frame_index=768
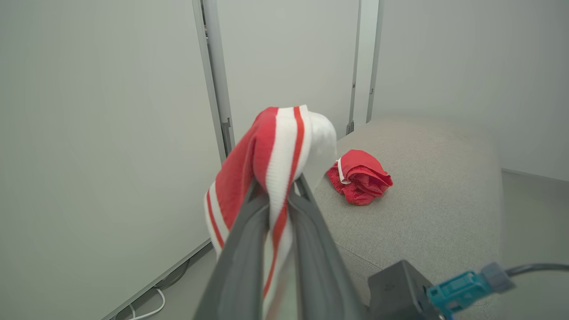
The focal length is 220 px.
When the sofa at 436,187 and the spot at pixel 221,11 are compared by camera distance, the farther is the spot at pixel 221,11.
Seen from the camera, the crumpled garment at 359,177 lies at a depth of 49.0 centimetres.
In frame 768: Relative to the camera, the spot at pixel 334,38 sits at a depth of 116.9 centimetres.
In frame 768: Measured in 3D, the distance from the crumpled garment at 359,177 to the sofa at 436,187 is 22.3 centimetres.
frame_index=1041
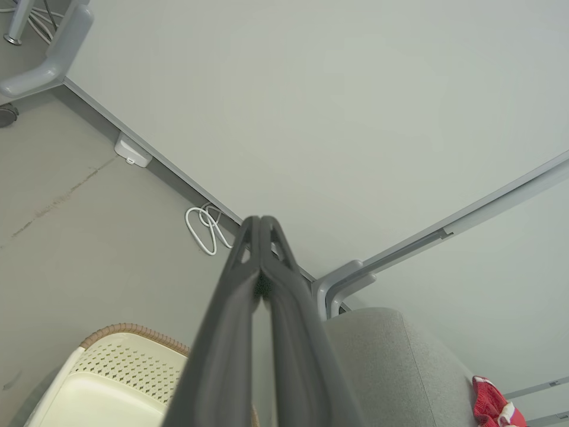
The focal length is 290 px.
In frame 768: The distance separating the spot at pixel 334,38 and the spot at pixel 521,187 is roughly 122.4 centimetres.
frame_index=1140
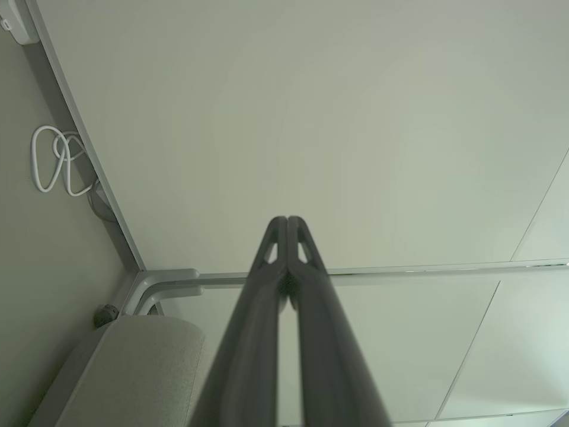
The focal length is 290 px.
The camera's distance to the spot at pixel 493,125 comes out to 63.9 centimetres.
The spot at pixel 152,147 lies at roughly 69.1 centimetres from the camera.
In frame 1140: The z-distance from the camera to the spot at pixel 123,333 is 65.1 centimetres.
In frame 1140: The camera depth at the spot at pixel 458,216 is 79.2 centimetres.
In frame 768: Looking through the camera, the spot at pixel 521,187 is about 104.1 centimetres away.
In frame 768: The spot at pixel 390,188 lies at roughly 54.7 centimetres from the camera.
